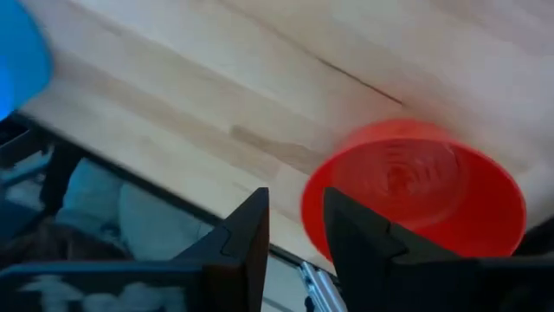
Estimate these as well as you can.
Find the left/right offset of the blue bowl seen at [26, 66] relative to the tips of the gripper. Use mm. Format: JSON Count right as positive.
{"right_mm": -197}
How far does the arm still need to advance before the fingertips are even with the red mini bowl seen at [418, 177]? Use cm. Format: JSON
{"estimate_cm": 7.8}
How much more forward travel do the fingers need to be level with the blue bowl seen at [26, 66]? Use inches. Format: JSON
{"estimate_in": 4.8}
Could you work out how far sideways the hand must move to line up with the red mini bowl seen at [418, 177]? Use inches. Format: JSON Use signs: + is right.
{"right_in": 3.4}
